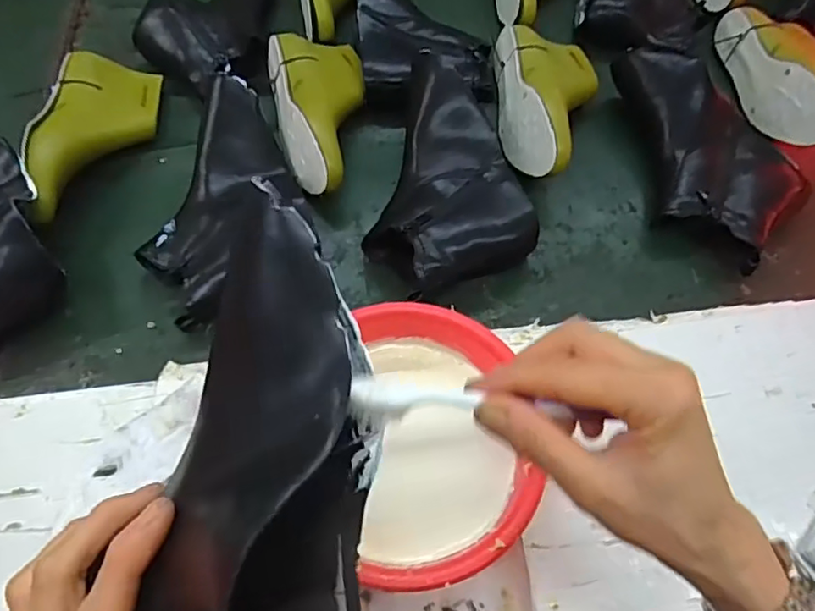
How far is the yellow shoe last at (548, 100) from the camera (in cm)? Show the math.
Edges: (534, 30), (534, 177)
Actual size ≈ 16.3 cm
Apparent size = 177 - 30 = 147 px
Focal length ≈ 590 px
Distance = focal length * actual size / apparent size = 590 * 16.3 / 147 = 65.4 cm
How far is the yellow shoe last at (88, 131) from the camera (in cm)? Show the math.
Edges: (123, 65), (34, 223)
Actual size ≈ 19.6 cm
Apparent size = sqrt((123 - 34)^2 + (223 - 65)^2) = 181 px
Distance = focal length * actual size / apparent size = 590 * 19.6 / 181 = 63.9 cm
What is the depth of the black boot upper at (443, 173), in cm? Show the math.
Edges: (430, 52), (430, 295)
Actual size ≈ 24.4 cm
Apparent size = 295 - 52 = 243 px
Distance = focal length * actual size / apparent size = 590 * 24.4 / 243 = 59.2 cm
